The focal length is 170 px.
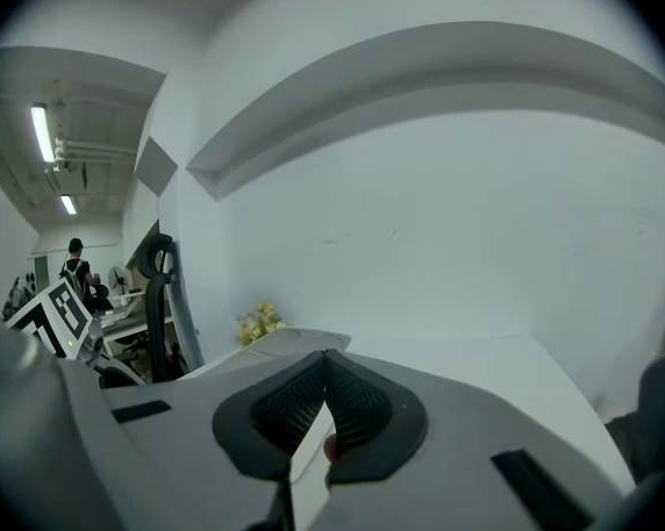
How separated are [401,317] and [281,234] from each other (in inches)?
17.35

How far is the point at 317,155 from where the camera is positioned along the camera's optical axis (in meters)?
0.469

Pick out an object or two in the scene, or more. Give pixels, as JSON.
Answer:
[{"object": "table", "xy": [497, 357]}]

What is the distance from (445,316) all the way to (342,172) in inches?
18.05

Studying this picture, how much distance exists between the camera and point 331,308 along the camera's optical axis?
516 millimetres

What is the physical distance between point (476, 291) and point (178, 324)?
1220 mm

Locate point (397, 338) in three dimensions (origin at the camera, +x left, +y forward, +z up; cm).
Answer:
(-17.4, 44.1, -19.6)

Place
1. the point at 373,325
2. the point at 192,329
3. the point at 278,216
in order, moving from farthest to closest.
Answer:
the point at 192,329 > the point at 278,216 > the point at 373,325

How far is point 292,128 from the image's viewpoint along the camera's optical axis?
19.29 inches

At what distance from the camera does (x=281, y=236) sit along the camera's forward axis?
1.843ft

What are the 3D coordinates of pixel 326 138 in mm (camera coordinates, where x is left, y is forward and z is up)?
(16, 451, 372)

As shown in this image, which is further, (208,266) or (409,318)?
(208,266)

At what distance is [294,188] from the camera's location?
518 millimetres

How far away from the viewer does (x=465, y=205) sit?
0.336 meters

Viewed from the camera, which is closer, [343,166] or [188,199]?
[343,166]

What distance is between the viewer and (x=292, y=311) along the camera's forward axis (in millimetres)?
584

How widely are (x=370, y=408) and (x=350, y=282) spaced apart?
0.420 meters

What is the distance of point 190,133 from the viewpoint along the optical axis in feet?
1.735
